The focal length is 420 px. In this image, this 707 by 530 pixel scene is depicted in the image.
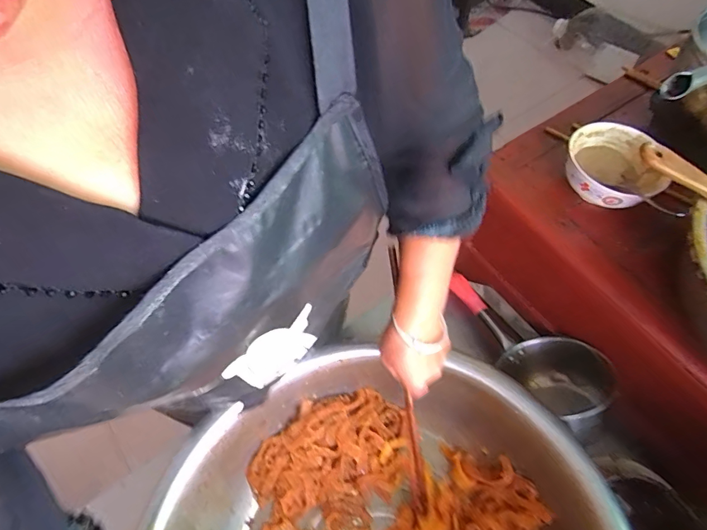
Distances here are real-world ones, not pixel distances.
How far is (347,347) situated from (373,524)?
269 mm

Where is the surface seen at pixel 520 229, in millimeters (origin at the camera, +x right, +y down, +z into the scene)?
(253, -53, 634)

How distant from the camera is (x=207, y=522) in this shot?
560mm

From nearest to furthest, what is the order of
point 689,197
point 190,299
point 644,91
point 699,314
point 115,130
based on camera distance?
1. point 115,130
2. point 190,299
3. point 699,314
4. point 689,197
5. point 644,91

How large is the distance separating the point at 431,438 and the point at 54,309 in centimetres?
59.2

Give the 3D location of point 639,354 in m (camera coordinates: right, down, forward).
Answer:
(0.378, 0.118, 0.553)

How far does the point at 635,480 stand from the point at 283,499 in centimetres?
50.2

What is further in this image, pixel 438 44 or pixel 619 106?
pixel 619 106

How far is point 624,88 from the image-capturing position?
0.752m

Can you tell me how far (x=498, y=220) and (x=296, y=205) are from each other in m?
0.508

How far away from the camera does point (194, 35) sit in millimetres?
161

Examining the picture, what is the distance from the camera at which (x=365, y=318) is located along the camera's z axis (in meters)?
0.737

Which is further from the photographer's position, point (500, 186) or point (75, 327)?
point (500, 186)

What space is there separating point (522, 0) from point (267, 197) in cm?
262.4

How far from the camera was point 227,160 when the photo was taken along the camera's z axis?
0.619ft

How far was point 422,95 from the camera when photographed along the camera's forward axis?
345 millimetres

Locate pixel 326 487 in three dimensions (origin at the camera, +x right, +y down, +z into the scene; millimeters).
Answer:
(-39, 324, 616)

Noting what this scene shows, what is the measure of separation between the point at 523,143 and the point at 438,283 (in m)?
0.359

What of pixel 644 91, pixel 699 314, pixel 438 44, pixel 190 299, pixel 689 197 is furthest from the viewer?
pixel 644 91

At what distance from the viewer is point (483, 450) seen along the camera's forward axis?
63.2 cm

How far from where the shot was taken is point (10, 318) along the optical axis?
0.182 metres

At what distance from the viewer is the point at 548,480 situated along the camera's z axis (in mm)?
554

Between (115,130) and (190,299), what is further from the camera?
(190,299)
